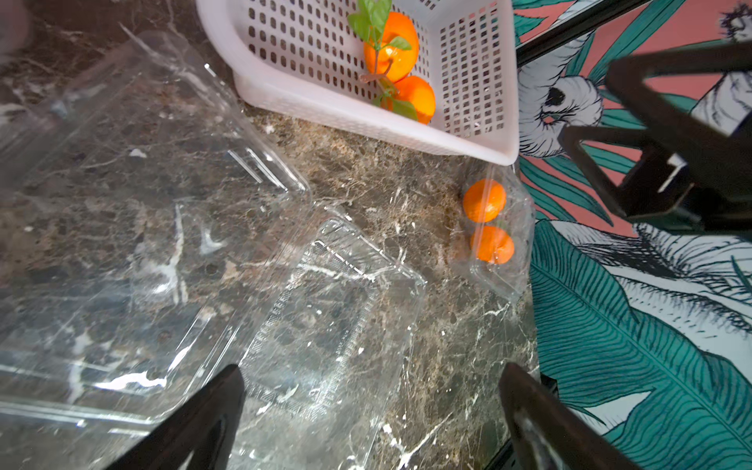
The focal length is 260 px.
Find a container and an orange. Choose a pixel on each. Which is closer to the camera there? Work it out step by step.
Container: at (178, 265), depth ~ 19.9 cm
Orange: at (481, 212), depth ~ 37.9 cm
Comparison: 19.9 < 37.9
Closer to the camera: container
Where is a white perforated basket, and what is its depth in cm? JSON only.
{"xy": [288, 44], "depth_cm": 25.6}
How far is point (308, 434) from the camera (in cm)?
25.2
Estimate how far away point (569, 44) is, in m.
0.55
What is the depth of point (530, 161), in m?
0.63
